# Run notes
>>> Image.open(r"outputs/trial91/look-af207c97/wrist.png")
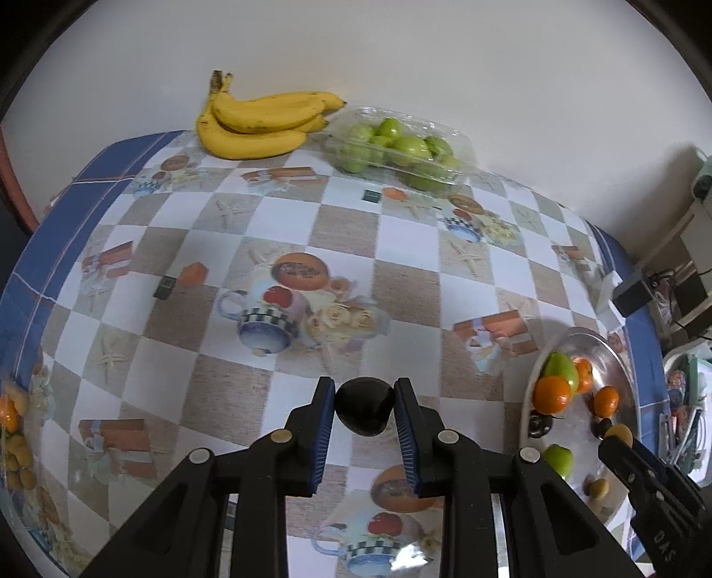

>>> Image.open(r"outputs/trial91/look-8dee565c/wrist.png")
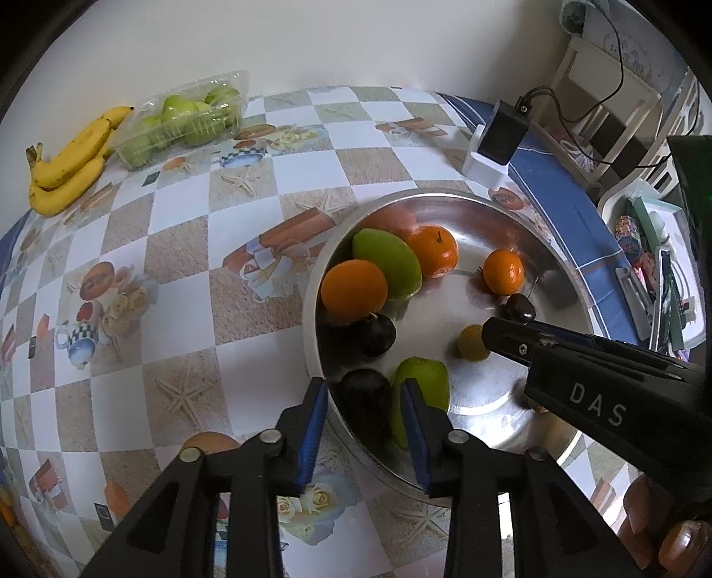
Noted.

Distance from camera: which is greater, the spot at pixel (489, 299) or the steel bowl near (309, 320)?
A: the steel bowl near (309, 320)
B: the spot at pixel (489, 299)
B
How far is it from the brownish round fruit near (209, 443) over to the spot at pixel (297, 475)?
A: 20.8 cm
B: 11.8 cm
B
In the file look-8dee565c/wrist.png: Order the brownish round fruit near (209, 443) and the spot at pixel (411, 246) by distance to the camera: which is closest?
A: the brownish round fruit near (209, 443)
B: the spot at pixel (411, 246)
A
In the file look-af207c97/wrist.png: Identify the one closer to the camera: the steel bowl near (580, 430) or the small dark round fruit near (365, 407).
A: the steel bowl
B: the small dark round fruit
B
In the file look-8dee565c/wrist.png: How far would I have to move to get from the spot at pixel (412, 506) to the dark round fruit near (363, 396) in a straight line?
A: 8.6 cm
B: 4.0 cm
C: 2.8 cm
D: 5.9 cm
A
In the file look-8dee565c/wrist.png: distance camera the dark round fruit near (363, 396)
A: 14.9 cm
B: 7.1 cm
A
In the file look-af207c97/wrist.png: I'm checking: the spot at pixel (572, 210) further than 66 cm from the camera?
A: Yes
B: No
B
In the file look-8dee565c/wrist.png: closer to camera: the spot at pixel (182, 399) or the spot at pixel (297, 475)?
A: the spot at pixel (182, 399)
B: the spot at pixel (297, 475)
B
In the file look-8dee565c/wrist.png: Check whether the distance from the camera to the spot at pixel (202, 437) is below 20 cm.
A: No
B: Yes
B
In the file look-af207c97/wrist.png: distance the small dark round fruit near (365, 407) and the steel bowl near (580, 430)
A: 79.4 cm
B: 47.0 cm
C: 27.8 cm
C
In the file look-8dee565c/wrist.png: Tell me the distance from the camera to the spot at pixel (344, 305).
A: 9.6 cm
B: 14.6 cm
B
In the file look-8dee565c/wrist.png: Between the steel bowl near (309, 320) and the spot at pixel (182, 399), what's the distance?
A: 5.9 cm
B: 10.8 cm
B
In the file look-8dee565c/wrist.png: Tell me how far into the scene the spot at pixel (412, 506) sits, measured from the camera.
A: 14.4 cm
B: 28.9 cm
A
